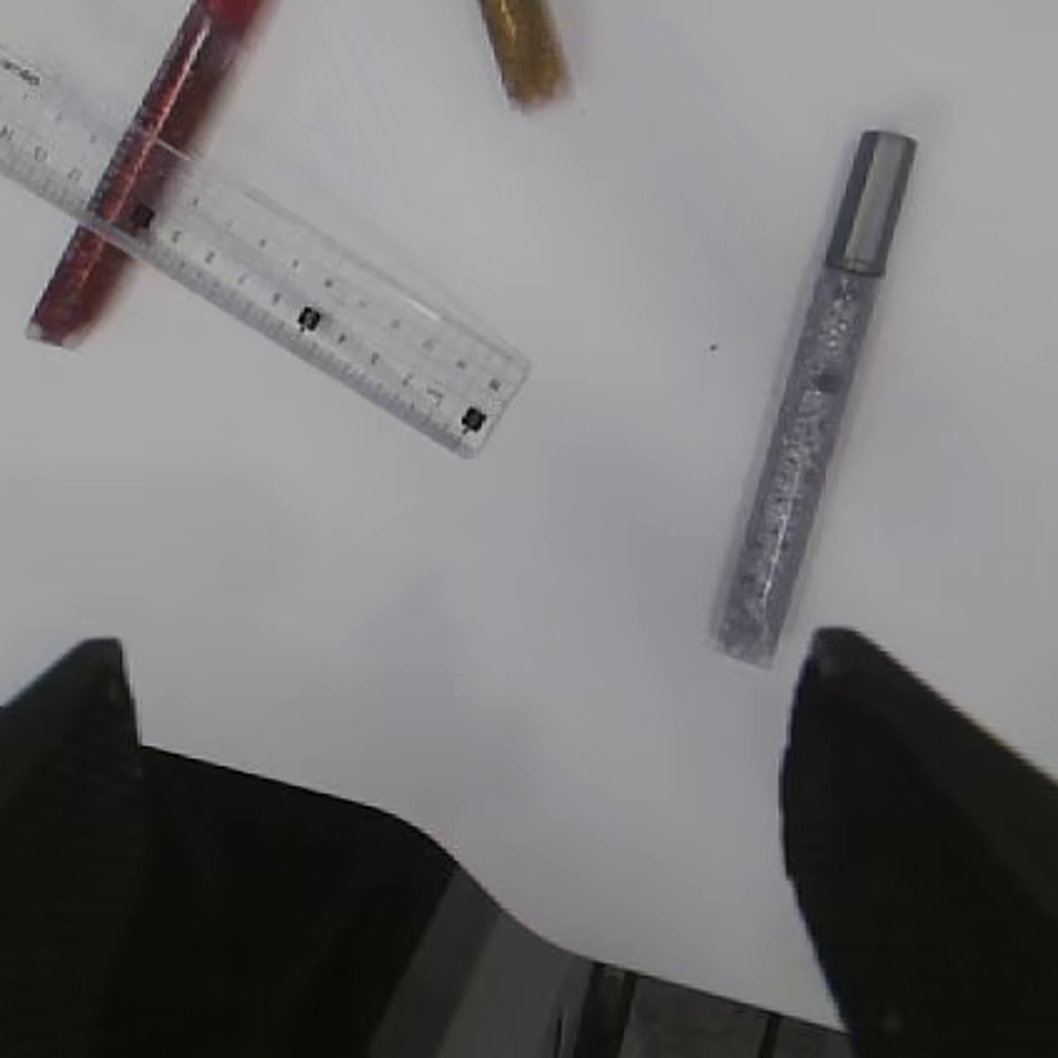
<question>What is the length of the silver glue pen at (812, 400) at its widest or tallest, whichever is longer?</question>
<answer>12.7cm.</answer>
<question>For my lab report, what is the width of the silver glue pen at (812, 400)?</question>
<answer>1.4cm.</answer>
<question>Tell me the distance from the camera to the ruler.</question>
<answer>31.5cm.</answer>
